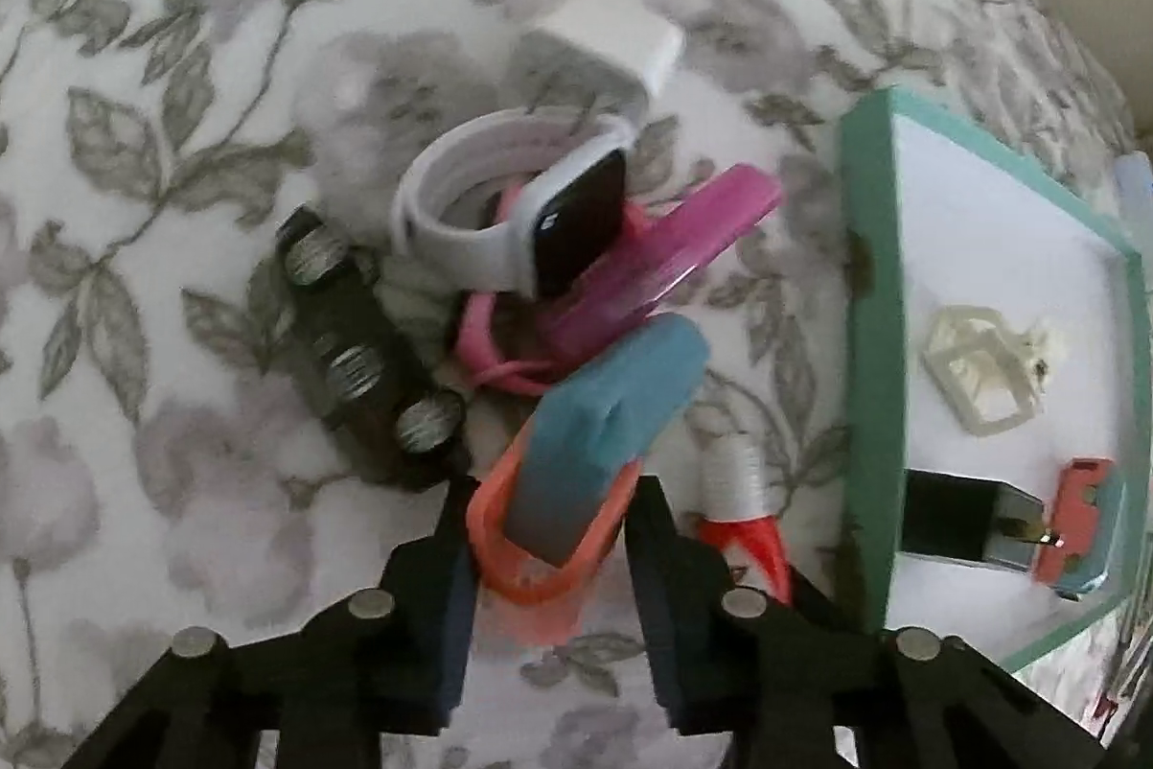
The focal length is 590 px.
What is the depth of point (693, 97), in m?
0.186
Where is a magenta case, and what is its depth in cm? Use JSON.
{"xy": [644, 267], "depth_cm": 14.0}
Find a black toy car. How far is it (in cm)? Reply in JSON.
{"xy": [361, 374], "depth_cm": 12.2}
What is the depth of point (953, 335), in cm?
18.7
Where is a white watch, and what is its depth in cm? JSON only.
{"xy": [564, 219], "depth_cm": 13.0}
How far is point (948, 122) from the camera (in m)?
0.187
